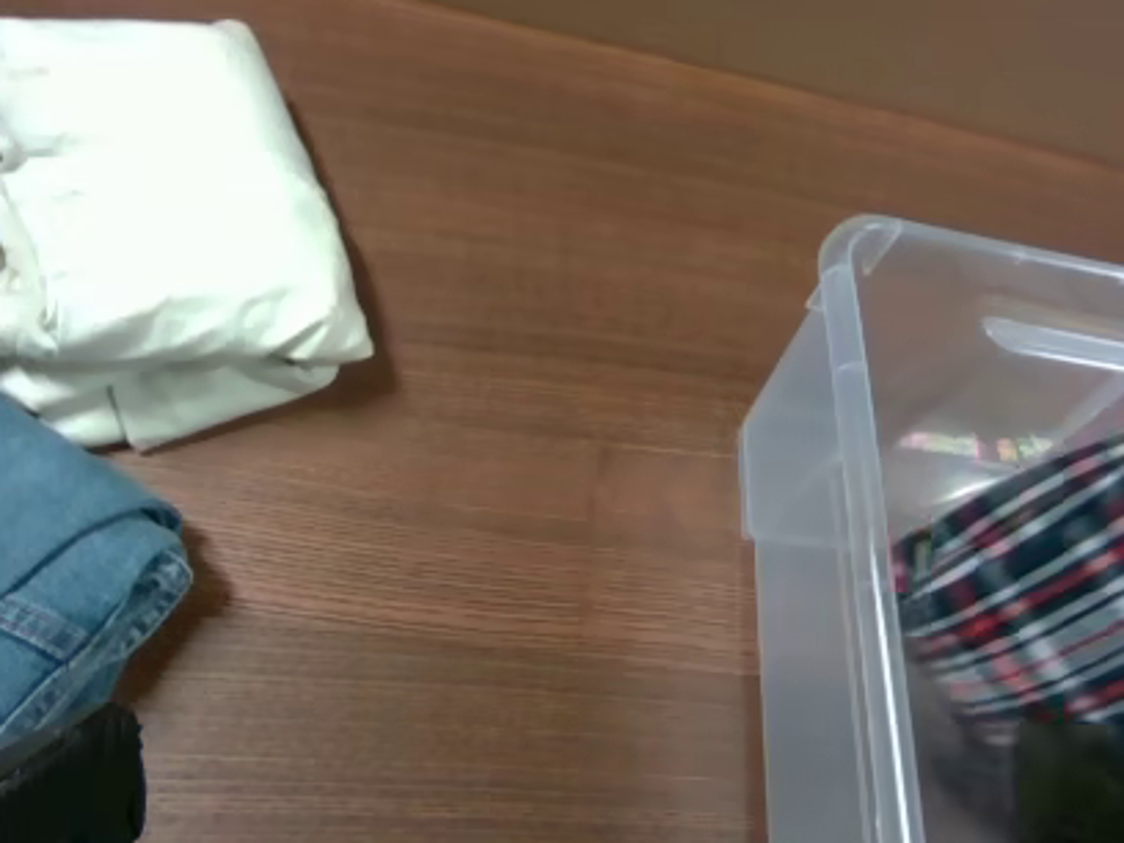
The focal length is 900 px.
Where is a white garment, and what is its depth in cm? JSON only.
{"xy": [152, 312], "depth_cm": 33.8}
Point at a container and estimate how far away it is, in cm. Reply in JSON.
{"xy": [984, 354], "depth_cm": 40.1}
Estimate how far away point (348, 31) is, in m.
0.518
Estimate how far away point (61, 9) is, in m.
0.479
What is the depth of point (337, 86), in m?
0.497
